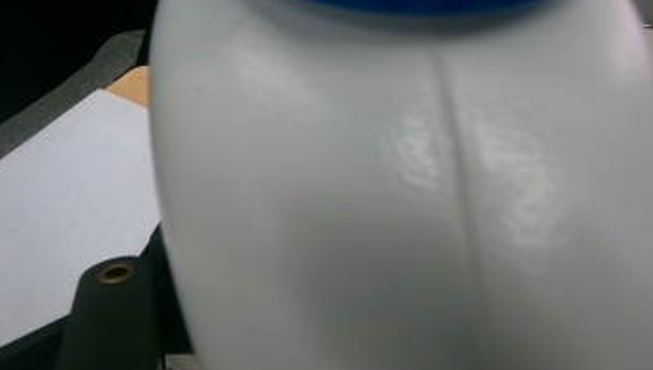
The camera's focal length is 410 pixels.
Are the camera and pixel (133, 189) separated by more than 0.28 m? yep
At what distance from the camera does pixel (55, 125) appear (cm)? 42.9 cm.
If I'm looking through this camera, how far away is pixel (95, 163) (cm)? 40.0 cm, roughly.
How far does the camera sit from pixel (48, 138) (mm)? I'd say 417 mm.
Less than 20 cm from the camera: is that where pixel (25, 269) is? nope
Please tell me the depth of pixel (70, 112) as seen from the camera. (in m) Estimated at 0.443 m.
